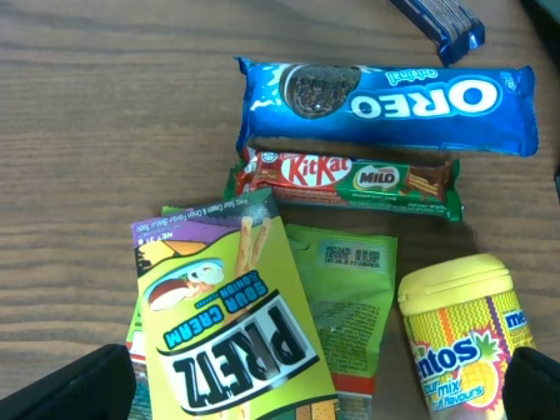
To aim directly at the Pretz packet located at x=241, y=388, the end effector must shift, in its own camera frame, down.
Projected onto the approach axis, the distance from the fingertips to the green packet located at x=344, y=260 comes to 0.135m.
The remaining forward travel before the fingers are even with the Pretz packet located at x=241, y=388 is 0.058m.
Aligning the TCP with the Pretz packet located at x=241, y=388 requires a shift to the left.
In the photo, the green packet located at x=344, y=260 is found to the right of the gripper.
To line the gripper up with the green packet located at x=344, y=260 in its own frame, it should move 0.017m to the right and 0.052m down.
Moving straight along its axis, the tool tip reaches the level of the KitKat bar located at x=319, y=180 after 0.152m.
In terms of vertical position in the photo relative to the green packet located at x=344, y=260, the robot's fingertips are further down.
